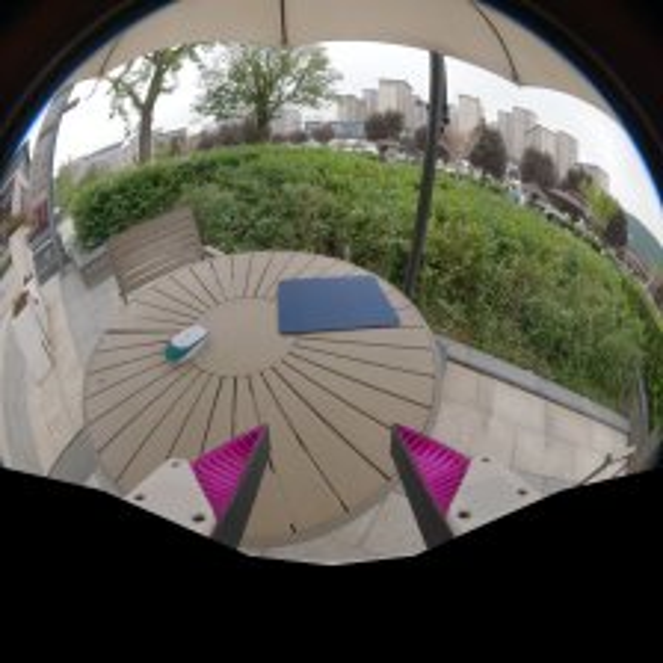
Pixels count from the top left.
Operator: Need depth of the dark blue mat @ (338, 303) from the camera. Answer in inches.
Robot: 23 inches.
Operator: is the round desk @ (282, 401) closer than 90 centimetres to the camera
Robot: Yes.
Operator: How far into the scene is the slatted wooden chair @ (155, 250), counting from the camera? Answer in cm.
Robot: 92 centimetres.
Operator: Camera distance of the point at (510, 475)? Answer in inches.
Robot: 3 inches.
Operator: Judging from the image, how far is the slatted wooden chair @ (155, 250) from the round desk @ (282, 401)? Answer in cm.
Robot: 102 centimetres.
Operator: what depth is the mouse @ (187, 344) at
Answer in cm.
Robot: 42 centimetres.
